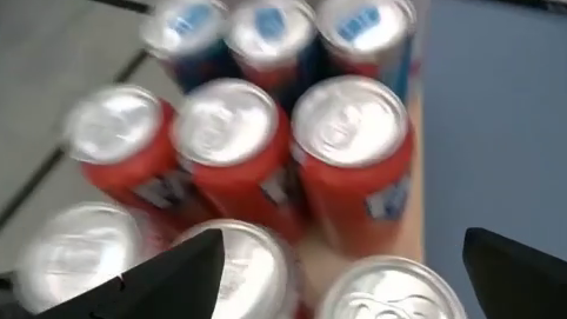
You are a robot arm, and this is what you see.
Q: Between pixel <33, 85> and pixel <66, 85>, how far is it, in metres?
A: Around 0.187 m
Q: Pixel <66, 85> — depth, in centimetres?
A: Around 185.3 cm
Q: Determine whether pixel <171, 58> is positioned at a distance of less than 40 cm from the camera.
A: Yes
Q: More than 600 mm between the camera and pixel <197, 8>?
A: No
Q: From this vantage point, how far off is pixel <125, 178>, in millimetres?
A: Around 212 mm
